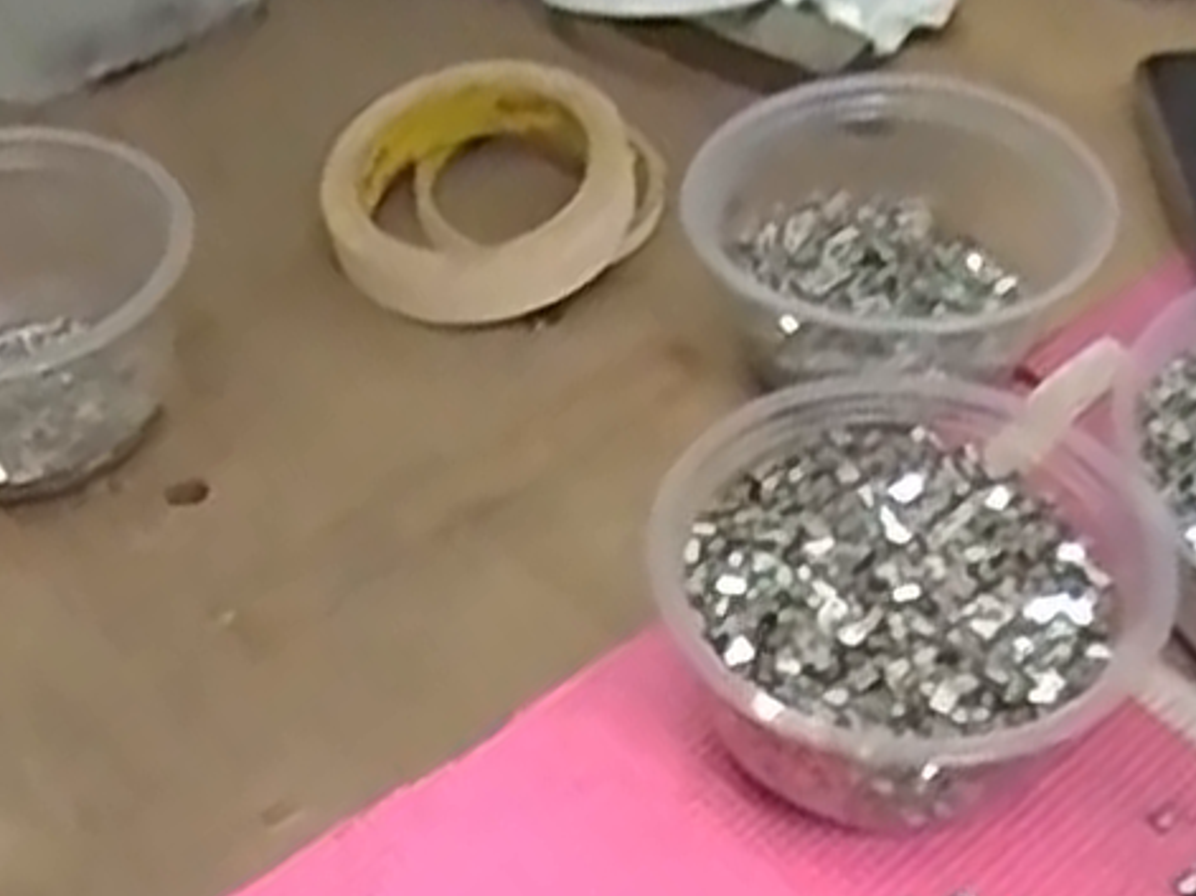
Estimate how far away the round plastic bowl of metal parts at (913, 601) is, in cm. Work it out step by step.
Edges: (649, 591), (1176, 591)
Real span: about 12.8 cm
Span in the image = 1176 - 649 = 527 px
Focal length: about 1830 px
Depth = focal length * real span / span in the image = 1830 * 12.8 / 527 = 44.4 cm
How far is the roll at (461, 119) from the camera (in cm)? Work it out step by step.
Edges: (318, 189), (665, 189)
Real span: about 11.2 cm
Span in the image = 665 - 318 = 347 px
Depth = focal length * real span / span in the image = 1830 * 11.2 / 347 = 59.1 cm
